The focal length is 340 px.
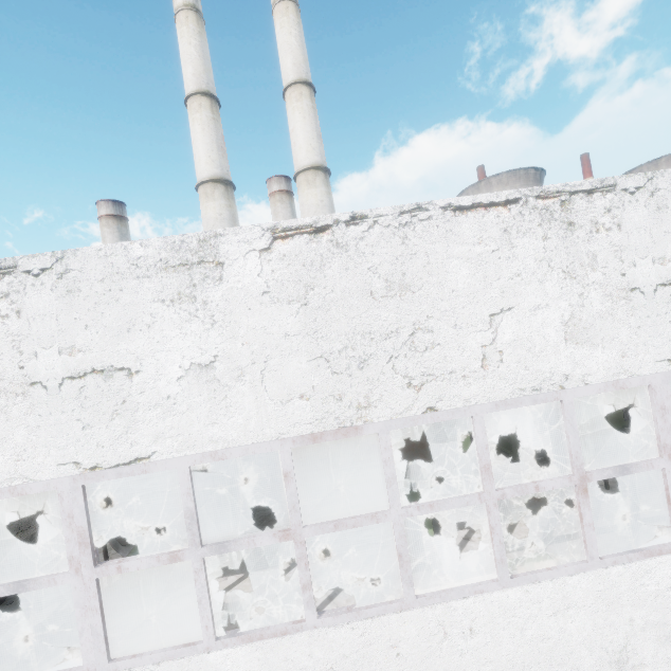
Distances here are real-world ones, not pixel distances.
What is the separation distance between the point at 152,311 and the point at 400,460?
9.18 metres

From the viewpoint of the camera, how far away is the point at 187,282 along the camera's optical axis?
434 centimetres

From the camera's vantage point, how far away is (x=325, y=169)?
24056mm

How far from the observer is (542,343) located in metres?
4.62

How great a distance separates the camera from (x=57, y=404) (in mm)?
4217

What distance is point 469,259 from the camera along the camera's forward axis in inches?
180

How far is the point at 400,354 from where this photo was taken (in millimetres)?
4497

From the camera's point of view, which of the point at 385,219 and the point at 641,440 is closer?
the point at 385,219

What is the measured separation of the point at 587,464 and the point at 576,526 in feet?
15.0

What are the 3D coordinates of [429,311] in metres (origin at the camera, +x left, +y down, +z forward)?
(-1.25, -0.32, 4.53)

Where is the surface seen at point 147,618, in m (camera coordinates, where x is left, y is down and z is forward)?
(4.76, 7.18, 8.61)

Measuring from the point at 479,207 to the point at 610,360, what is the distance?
2.77 m

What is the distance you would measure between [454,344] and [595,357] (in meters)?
1.99

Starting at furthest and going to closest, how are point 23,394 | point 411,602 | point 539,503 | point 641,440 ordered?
point 641,440
point 539,503
point 411,602
point 23,394

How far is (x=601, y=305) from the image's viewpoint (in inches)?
184

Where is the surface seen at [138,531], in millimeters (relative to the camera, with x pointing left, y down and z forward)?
(6112, 6077, 10503)

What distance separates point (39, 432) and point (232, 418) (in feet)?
7.71

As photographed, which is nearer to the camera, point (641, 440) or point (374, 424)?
point (374, 424)

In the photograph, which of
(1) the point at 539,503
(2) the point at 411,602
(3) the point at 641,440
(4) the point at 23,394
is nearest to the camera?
(4) the point at 23,394

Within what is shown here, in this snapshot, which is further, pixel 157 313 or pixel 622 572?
pixel 622 572

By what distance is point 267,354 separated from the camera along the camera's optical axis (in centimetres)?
439

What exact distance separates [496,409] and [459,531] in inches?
296

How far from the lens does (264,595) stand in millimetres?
8779
